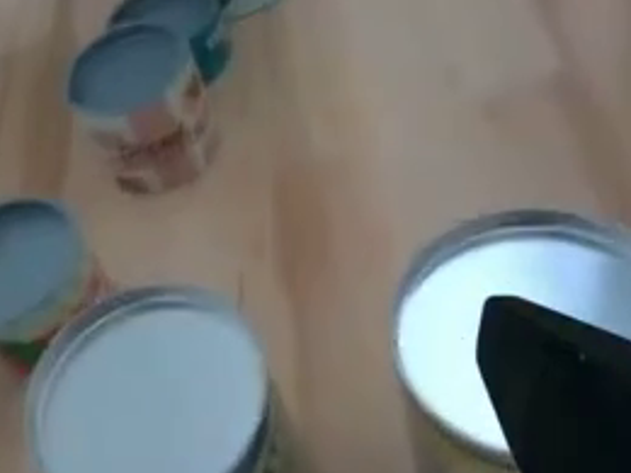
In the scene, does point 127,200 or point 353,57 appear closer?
point 127,200

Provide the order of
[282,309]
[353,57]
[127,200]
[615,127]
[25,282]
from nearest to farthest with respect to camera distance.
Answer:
1. [25,282]
2. [282,309]
3. [615,127]
4. [127,200]
5. [353,57]

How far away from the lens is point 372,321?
1.055ft

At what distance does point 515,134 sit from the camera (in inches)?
14.38

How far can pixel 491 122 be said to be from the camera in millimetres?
372

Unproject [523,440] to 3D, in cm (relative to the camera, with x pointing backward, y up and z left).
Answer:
(-10.8, -2.6, -2.5)

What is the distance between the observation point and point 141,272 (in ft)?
1.17

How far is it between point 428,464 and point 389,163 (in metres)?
0.17

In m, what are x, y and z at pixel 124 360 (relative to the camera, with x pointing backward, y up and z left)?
(-0.216, -0.035, 0.053)

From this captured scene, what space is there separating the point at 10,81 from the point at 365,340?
0.942 feet

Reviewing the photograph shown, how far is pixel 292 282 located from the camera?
33.9 centimetres

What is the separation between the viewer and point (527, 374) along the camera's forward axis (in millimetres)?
106

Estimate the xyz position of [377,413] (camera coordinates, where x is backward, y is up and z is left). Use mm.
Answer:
(-299, -64, -21)

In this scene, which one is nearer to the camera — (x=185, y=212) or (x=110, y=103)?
(x=110, y=103)

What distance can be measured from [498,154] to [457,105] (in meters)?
0.04

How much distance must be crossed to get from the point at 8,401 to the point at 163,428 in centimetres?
15.6

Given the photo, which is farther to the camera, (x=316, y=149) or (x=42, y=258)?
(x=316, y=149)

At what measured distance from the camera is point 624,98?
367 mm

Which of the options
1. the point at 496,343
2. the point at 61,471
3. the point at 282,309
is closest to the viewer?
the point at 496,343

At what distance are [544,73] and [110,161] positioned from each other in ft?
0.67

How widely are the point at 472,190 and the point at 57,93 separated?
0.25m

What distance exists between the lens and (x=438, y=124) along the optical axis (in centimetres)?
37.6

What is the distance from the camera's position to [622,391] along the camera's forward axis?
0.297 feet
